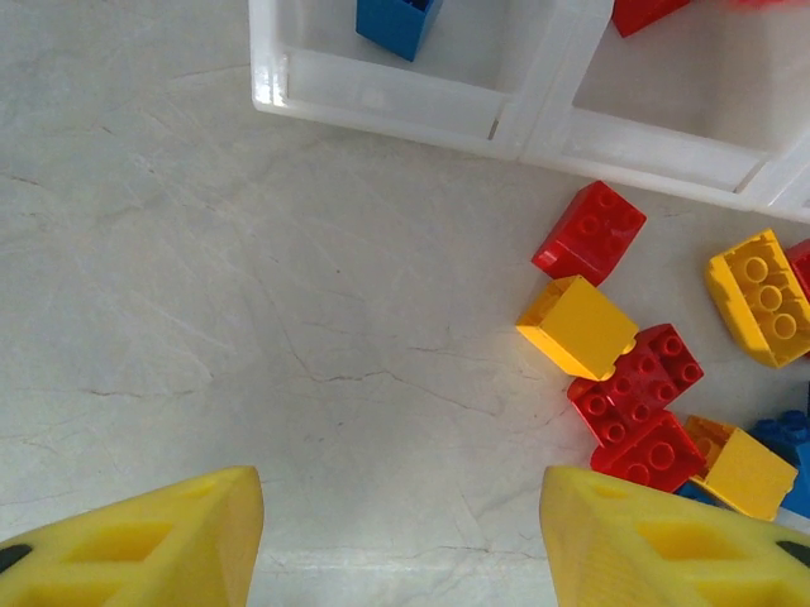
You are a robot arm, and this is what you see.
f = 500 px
> If a person looks straight into the lens, is the yellow brick at (575, 325) on their left side relative to the blue lego at (395, 24)?
Yes
> From the camera's point of view, which way should the gripper move to reach the yellow brick at (575, 325), right or left?
Right
